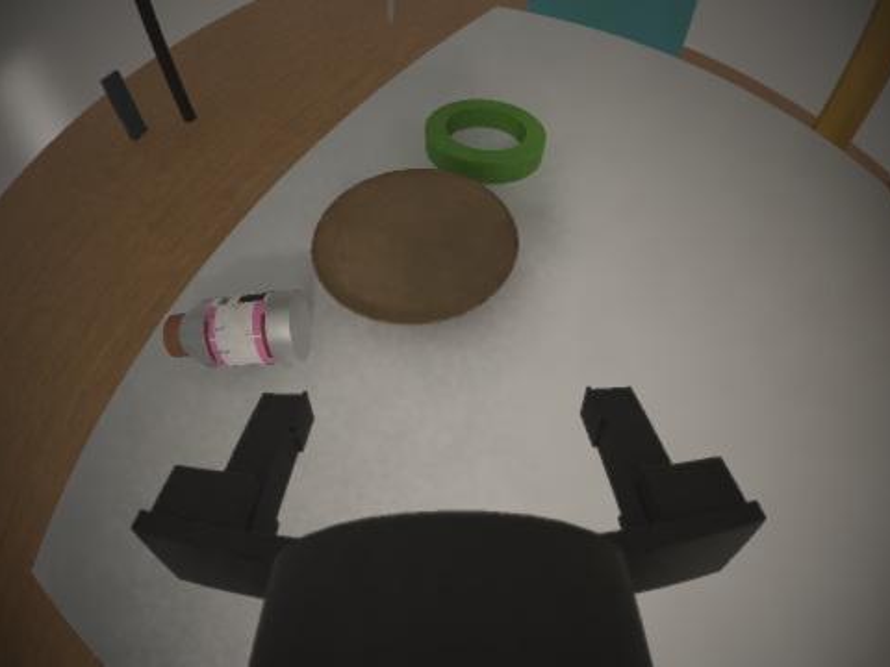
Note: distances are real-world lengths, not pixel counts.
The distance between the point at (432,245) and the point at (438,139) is 11.1 centimeters.
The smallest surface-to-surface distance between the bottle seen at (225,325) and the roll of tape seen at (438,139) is 17.3 centimeters.
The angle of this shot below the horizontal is 62°.
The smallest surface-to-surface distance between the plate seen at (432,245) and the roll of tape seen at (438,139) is 1.1 centimeters.
